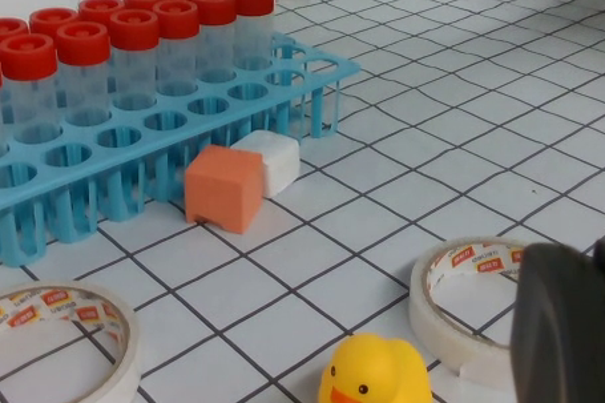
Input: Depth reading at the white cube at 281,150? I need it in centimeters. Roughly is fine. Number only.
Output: 51
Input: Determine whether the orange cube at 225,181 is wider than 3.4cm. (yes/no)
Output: Yes
